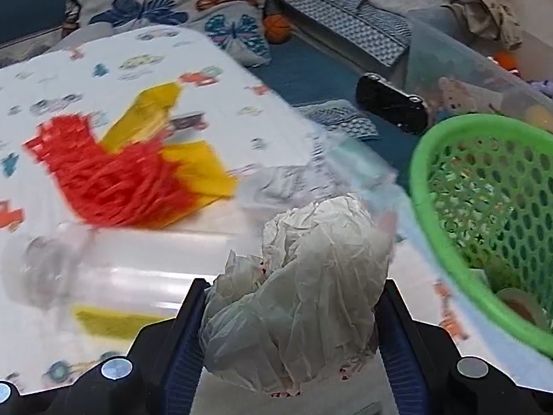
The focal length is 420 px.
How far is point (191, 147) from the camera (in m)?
0.31
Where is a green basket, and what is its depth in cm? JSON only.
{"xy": [497, 189], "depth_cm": 44.9}
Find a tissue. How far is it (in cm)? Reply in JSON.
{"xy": [289, 315], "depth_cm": 9.9}
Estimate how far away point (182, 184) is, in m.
0.26
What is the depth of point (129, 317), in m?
0.18
